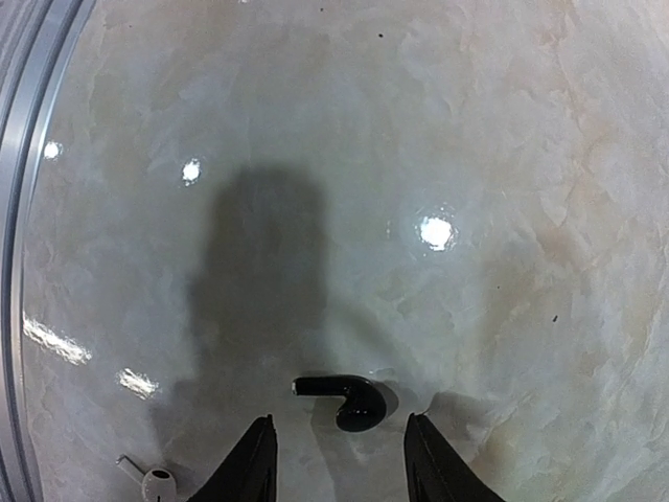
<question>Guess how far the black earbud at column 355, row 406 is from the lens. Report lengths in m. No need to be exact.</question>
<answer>0.11</answer>
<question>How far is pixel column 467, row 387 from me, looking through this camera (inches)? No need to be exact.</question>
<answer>4</answer>
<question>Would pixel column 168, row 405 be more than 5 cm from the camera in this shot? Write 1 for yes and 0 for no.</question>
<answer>1</answer>
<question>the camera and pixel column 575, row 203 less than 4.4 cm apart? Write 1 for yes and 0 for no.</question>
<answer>0</answer>
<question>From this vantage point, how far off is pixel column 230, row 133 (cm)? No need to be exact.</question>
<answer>11</answer>
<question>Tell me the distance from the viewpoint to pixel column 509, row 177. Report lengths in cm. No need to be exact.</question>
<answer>11</answer>
